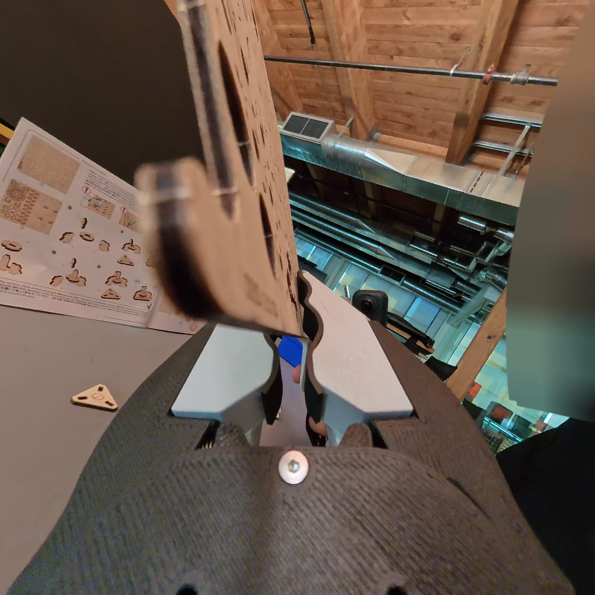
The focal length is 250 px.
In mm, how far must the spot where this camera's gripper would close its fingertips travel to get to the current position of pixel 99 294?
275

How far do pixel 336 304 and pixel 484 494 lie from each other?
0.07 meters

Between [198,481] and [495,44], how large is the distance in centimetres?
296.8

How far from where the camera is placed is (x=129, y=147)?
1.035 ft

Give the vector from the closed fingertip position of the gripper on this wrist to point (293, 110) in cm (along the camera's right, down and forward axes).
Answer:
(-6.8, -282.7, 364.0)

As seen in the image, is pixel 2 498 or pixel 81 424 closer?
pixel 2 498

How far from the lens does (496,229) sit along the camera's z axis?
2.67 metres

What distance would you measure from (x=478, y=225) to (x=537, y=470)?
10.387ft

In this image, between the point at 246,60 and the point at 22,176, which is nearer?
the point at 246,60

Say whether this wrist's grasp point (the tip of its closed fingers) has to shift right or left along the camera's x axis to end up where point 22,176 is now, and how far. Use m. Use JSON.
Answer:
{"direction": "left", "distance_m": 0.255}

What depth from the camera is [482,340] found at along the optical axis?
100.98 inches

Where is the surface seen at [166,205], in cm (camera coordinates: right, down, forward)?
(-1.6, -1.1, 3.1)

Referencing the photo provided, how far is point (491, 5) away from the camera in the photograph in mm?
1573

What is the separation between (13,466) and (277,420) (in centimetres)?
24.6

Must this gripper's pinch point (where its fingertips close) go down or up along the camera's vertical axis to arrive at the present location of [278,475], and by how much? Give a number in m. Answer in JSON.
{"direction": "down", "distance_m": 0.050}

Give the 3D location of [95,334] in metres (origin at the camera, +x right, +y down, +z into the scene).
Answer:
(-0.218, 0.040, 0.269)

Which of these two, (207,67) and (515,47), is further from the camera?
(515,47)

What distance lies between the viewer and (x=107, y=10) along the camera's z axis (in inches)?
11.31

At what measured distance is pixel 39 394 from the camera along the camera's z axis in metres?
0.17

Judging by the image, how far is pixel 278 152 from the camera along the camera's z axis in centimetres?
12.4

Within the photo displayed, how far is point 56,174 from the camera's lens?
0.25 m

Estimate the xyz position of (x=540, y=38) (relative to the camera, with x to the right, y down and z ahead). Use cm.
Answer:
(179.4, -190.6, 184.0)

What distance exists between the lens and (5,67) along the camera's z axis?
0.725 feet

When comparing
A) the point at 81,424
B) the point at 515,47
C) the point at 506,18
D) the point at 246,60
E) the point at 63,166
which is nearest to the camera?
the point at 246,60

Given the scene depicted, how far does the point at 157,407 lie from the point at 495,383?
6.50 meters

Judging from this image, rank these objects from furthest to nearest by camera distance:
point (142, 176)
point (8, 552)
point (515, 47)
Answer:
point (515, 47)
point (142, 176)
point (8, 552)

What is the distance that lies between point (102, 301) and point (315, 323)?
0.31 meters
